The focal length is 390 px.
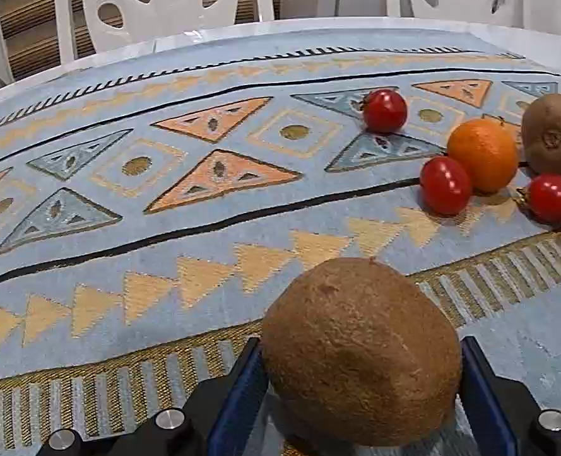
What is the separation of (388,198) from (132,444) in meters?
0.168

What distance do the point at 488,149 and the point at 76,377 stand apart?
0.221 meters

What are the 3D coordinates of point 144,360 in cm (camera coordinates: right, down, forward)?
(-5.4, 4.9, 13.8)

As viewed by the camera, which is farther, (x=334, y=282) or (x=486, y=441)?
(x=334, y=282)

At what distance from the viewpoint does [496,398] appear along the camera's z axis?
7.3cm

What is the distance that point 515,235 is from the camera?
6.87 inches

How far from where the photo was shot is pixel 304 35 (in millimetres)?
416

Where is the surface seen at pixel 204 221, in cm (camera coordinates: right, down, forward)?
(-3.8, -0.4, 19.1)

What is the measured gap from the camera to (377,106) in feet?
0.751

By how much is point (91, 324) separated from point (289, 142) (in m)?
0.153

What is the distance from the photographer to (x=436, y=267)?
0.536 ft

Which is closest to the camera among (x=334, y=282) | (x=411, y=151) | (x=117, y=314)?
(x=334, y=282)

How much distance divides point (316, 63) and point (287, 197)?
17.3cm

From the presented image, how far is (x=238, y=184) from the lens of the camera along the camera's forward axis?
20.8 centimetres

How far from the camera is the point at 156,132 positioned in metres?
0.248

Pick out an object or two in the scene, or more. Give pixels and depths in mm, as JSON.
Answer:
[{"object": "patterned blue cloth", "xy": [44, 286], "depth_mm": 164}, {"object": "brown kiwi", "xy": [360, 368], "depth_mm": 87}]

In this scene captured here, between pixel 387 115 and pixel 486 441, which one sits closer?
pixel 486 441

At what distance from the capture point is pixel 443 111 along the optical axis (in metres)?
0.262
